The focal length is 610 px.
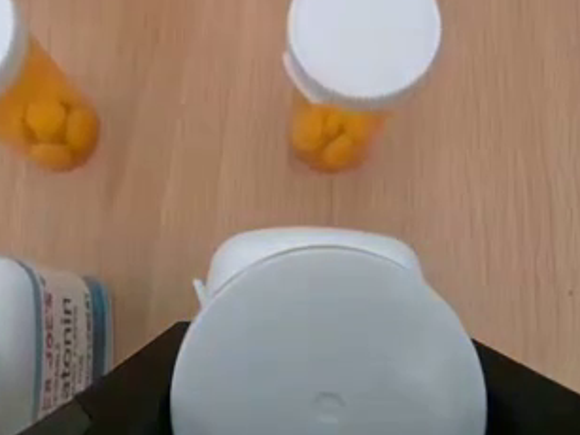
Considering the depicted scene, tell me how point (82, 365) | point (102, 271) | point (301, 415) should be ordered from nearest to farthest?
point (301, 415), point (82, 365), point (102, 271)

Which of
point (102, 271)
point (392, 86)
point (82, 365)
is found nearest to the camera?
point (392, 86)

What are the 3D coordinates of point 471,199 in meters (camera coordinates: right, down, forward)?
(0.048, -0.005, 0.166)

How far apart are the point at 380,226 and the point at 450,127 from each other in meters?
0.033

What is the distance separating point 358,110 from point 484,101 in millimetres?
72

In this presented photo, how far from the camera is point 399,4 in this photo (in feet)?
0.358

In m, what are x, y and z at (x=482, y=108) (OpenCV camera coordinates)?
(0.051, -0.029, 0.170)

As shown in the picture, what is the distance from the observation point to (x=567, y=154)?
6.65 inches

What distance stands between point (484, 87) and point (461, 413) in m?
0.116

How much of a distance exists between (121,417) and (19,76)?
7.6 cm

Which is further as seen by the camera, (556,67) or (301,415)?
(556,67)

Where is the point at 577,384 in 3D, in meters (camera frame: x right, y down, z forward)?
(0.074, 0.043, 0.159)

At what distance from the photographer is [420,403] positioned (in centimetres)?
7.6

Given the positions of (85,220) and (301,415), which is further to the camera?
(85,220)

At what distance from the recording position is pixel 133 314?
6.21 inches

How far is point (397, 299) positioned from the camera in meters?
0.078

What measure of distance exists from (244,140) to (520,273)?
8.1 centimetres

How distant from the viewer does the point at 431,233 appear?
0.164 m

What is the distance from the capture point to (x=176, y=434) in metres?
0.076

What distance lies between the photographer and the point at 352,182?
166mm

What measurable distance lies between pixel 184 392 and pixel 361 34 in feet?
0.221

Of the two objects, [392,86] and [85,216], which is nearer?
[392,86]

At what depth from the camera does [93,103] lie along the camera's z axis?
166 millimetres
